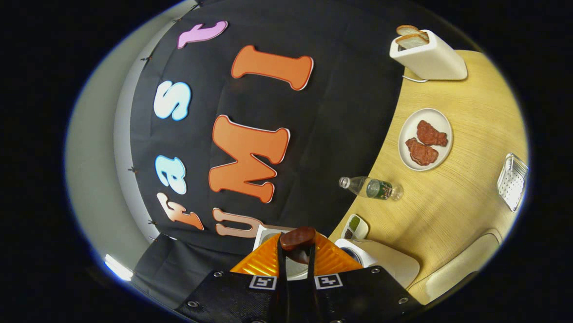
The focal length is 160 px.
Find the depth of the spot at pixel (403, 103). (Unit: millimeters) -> 434 millimeters or so.
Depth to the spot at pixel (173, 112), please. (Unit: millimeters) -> Maybe 538 millimeters.
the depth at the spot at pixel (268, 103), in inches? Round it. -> It's roughly 21 inches from the lens.
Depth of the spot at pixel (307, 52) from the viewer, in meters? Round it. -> 0.44 meters, roughly.
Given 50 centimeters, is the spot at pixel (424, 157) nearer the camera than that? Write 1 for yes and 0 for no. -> 1
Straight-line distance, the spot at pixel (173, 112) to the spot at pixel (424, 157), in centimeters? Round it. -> My estimate is 95 centimeters.
